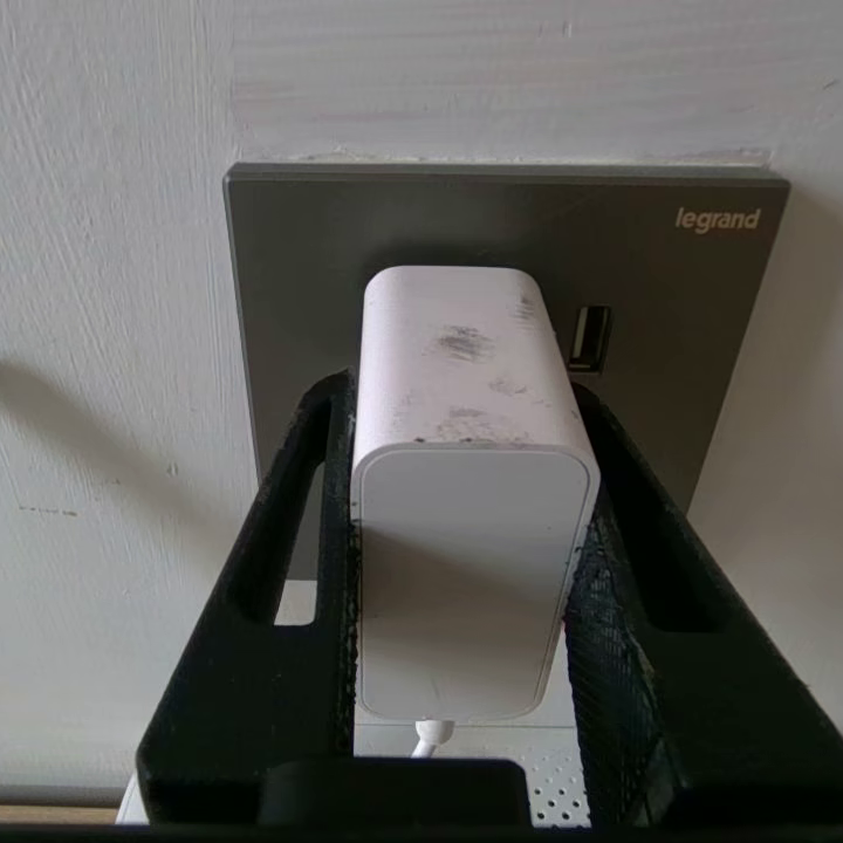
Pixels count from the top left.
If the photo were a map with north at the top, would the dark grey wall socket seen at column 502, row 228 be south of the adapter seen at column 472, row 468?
no
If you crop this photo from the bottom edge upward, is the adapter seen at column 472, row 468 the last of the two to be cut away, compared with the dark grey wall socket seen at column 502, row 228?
no
